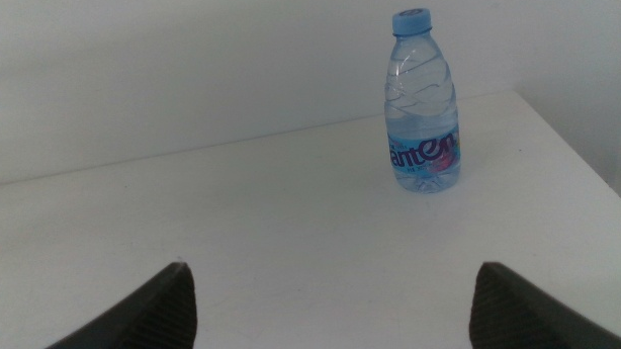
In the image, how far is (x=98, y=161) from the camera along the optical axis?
0.690 metres

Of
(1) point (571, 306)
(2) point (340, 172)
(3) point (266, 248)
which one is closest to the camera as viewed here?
(1) point (571, 306)

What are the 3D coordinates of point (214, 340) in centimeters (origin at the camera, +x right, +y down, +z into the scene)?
(-7.0, 12.2, 33.8)

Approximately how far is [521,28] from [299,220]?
14.44 inches

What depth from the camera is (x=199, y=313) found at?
1.199 ft

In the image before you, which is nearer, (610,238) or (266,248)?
(610,238)

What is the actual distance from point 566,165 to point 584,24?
232 millimetres

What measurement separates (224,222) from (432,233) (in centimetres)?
21.0

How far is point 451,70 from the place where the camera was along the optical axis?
594 mm

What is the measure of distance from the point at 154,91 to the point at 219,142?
0.368 feet

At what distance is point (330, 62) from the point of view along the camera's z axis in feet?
1.957

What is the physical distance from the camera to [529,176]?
0.428 metres

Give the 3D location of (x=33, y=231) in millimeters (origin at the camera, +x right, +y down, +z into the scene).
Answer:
(-316, 65, 524)

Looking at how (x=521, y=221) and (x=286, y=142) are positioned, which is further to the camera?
(x=286, y=142)

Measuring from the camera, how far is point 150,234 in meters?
0.478

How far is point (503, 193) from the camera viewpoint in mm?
414

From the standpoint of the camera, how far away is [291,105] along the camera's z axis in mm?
631

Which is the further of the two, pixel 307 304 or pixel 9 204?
pixel 9 204

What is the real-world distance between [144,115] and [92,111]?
0.237ft

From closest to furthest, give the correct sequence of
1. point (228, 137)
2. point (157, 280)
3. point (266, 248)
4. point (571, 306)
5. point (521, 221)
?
point (157, 280), point (571, 306), point (521, 221), point (266, 248), point (228, 137)

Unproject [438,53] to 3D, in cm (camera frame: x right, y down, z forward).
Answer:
(10.8, -10.2, 38.8)

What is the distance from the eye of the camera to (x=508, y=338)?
0.099 meters

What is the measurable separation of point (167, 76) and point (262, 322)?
396 millimetres
